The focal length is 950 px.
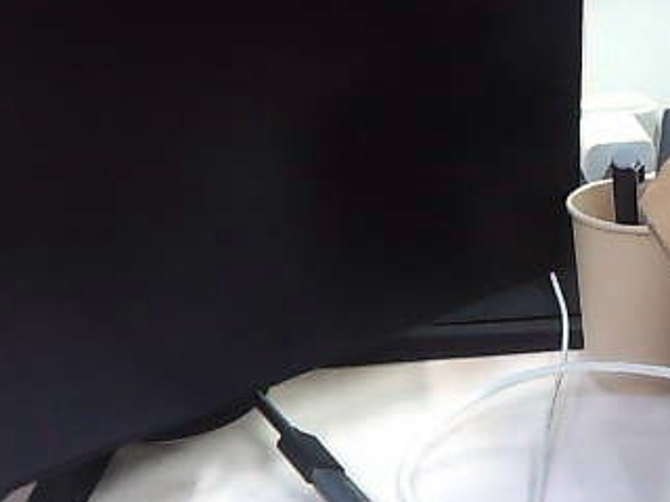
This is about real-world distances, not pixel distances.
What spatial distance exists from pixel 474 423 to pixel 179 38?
225 mm

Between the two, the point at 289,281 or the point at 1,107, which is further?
the point at 289,281

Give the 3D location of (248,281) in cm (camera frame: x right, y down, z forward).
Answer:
(-3.4, 1.2, 38.5)

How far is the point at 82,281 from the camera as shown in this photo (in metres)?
0.349

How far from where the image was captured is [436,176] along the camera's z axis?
417mm

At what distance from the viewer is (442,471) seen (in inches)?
16.40

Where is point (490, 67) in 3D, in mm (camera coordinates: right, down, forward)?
(67, -79, 414)

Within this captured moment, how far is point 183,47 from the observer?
342 mm

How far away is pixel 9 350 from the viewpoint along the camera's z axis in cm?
34.3

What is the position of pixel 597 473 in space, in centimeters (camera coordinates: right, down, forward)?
(11.5, 9.8, 40.2)

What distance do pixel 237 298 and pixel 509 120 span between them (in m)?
0.147

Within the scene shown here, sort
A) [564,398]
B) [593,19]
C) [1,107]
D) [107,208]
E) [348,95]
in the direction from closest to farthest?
[1,107] < [107,208] < [348,95] < [564,398] < [593,19]

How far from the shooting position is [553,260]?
47.1 cm

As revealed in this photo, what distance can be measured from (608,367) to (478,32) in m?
0.170

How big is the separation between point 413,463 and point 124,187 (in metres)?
0.177

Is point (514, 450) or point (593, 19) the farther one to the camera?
point (593, 19)

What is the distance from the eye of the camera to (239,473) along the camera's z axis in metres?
0.437

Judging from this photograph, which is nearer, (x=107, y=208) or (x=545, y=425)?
(x=107, y=208)

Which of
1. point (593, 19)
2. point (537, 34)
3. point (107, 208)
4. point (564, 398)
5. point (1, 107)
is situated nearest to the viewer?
point (1, 107)

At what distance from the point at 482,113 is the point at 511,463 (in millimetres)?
156

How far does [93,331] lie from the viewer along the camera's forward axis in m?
0.357

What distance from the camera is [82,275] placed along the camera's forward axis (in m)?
0.348

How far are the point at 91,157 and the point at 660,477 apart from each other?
0.862ft
